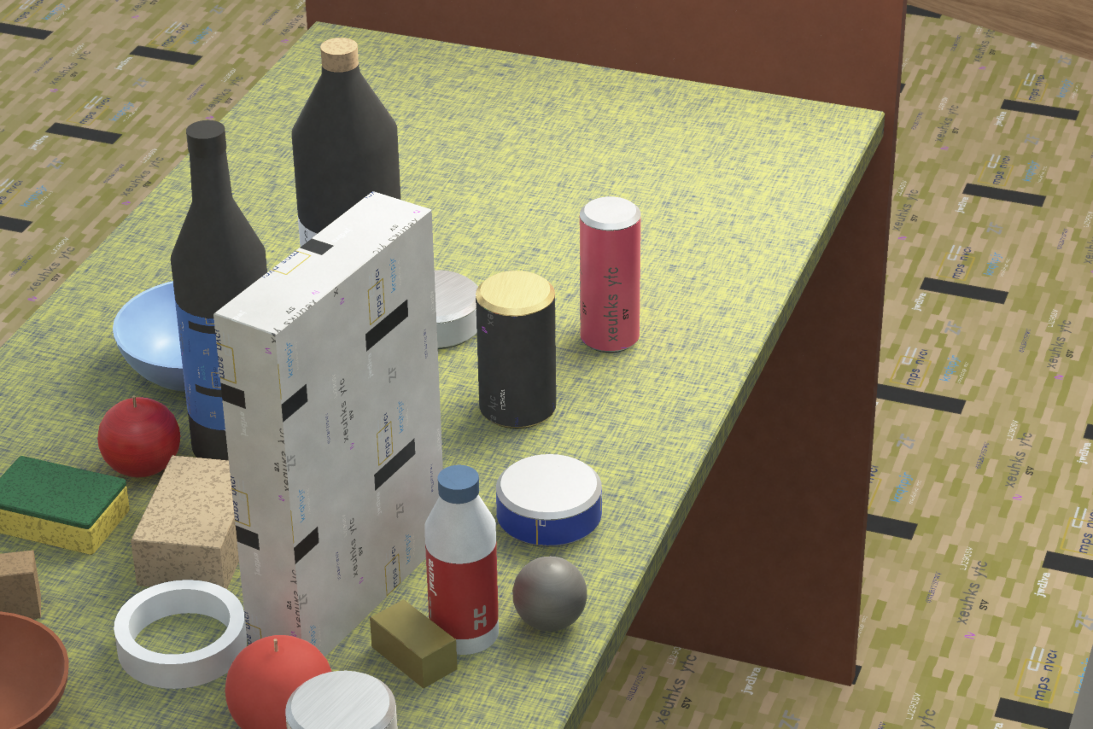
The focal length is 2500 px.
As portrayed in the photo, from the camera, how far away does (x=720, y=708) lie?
298.7 cm

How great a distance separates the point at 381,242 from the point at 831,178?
0.791 metres

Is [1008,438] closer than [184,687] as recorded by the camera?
No

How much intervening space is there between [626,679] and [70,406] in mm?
1067

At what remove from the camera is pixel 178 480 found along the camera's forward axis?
1992 mm

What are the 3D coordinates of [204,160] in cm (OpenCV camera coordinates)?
(-26.5, -15.8, 194.1)

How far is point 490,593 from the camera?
1.865m

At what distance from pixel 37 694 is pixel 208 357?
0.322 metres

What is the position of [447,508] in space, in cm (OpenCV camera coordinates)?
(-7.2, 10.5, 182.4)

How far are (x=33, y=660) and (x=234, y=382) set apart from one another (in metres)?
0.289

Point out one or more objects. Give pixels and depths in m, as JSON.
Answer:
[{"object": "ball", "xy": [549, 593], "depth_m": 1.870}]

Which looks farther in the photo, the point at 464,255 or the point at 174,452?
the point at 464,255

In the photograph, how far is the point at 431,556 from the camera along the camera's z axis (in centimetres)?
184.4

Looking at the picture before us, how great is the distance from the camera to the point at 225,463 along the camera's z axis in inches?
79.13

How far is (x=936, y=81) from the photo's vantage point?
14.060ft

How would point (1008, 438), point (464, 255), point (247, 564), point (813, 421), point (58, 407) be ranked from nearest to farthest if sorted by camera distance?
point (247, 564)
point (58, 407)
point (464, 255)
point (813, 421)
point (1008, 438)

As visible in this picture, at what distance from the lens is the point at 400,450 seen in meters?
1.891

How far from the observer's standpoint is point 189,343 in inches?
79.54
